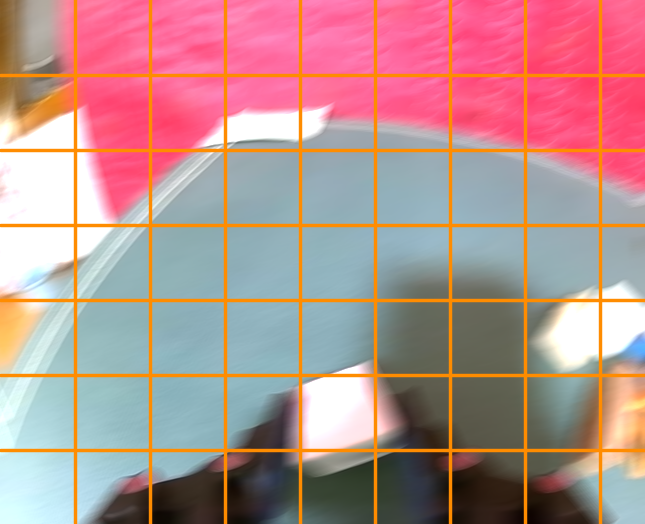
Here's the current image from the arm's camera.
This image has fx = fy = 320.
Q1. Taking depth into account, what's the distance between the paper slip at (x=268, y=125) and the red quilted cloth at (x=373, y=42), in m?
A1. 0.196 m

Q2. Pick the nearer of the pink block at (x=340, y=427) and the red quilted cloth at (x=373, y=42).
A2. the pink block

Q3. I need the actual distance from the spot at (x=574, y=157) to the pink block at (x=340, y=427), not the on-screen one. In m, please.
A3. 0.561 m

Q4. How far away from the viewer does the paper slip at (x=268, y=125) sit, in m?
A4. 0.422 m

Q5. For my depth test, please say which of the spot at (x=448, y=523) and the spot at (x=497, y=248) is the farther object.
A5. the spot at (x=497, y=248)

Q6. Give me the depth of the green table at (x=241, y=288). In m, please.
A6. 0.193 m

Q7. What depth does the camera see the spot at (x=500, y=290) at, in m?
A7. 0.182 m

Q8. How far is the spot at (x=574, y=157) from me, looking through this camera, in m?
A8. 0.397 m

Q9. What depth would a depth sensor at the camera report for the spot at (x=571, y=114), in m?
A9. 0.360 m

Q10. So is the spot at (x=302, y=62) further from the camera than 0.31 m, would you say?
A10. yes

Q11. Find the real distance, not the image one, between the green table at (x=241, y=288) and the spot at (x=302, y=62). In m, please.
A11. 0.396 m

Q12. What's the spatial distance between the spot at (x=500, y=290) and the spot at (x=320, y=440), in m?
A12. 0.150 m

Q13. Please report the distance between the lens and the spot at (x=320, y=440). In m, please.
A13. 0.096 m

